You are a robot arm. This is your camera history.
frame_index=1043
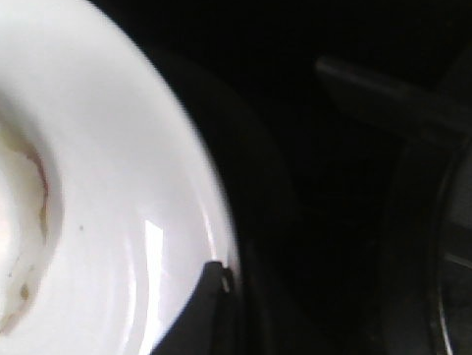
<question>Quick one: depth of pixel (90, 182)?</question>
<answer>5.4 inches</answer>
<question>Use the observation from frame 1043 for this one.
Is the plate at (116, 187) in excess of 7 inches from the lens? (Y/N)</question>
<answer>N</answer>
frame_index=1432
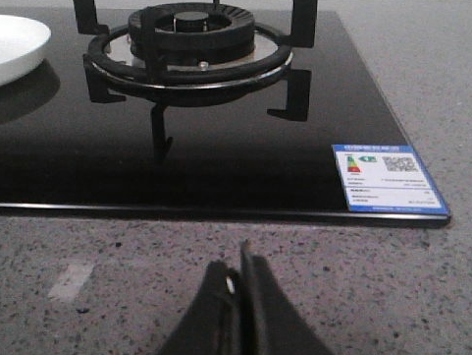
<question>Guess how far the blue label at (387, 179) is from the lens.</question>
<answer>10.0 inches</answer>
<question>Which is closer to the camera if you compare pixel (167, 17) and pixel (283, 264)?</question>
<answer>Pixel (283, 264)</answer>
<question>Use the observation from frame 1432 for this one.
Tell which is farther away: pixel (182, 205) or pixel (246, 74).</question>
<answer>Pixel (246, 74)</answer>
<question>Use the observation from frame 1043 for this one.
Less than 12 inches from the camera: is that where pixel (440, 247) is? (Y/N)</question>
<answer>Y</answer>
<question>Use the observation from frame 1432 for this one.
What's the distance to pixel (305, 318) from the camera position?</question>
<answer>7.3 inches</answer>
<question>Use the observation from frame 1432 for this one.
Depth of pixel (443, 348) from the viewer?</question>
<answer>6.9 inches</answer>
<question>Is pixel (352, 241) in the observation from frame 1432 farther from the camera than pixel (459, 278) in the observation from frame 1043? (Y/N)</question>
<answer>Y</answer>
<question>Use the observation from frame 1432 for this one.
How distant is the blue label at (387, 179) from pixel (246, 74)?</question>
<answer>6.2 inches</answer>
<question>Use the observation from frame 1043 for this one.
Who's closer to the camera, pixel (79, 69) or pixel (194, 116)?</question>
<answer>Pixel (79, 69)</answer>
